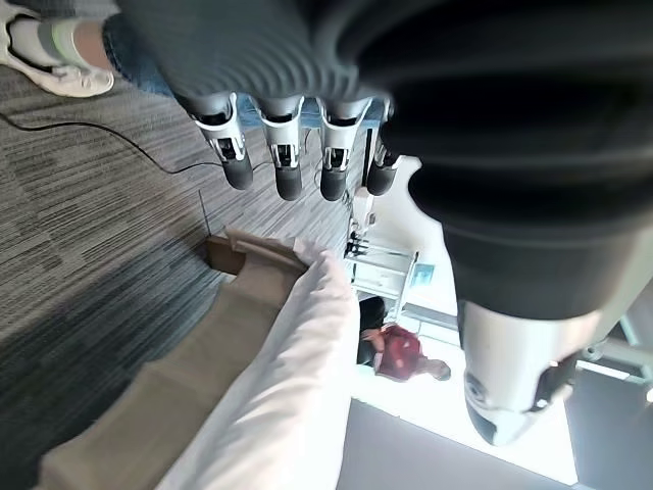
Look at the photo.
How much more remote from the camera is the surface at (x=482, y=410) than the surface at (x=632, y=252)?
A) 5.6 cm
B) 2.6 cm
A) 5.6 cm
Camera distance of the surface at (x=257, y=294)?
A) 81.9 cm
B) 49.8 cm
A) 81.9 cm
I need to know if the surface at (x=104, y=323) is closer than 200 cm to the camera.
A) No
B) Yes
B) Yes
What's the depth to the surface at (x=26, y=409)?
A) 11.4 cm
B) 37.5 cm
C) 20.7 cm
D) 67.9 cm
D) 67.9 cm
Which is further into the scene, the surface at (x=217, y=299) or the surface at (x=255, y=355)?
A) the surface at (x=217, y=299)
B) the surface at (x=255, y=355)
A) the surface at (x=217, y=299)
